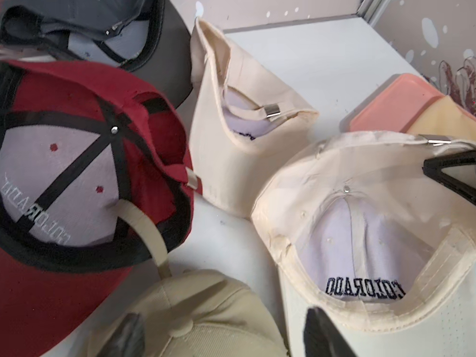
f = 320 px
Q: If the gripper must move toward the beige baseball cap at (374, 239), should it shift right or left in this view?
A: Right.
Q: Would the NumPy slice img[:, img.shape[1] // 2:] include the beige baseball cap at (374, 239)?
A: Yes.
